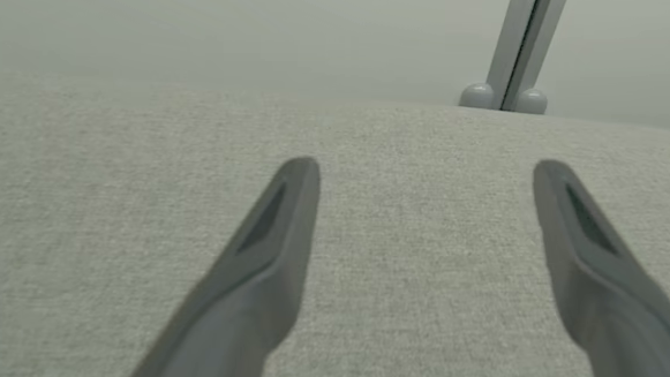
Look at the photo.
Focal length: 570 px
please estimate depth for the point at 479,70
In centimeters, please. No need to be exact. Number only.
64
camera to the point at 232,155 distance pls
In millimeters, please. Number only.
287
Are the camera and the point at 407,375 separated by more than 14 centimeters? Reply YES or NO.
YES.
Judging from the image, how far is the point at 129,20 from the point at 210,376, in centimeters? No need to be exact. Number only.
60
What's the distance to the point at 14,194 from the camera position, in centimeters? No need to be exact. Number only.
25
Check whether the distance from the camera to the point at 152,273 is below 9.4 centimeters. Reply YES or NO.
NO.
